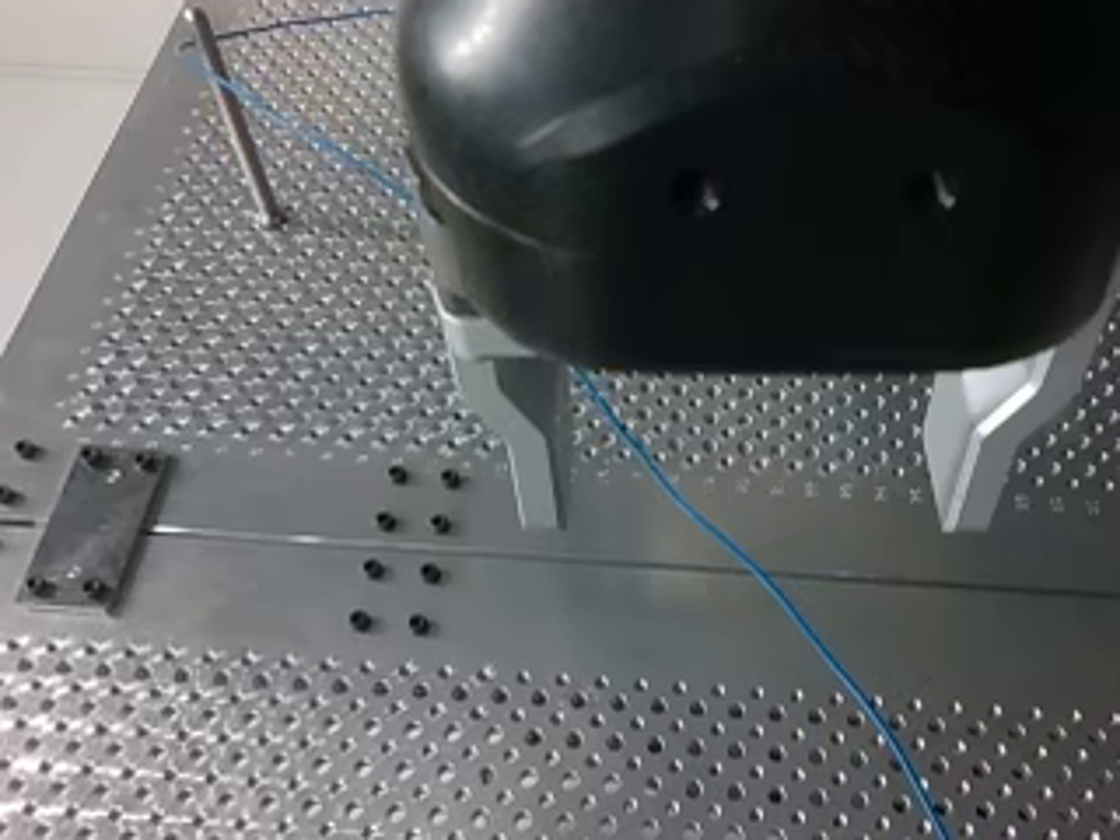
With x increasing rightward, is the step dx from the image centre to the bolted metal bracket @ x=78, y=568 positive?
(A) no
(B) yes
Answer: (A)
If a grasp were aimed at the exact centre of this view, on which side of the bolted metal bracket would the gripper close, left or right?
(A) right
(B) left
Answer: (A)
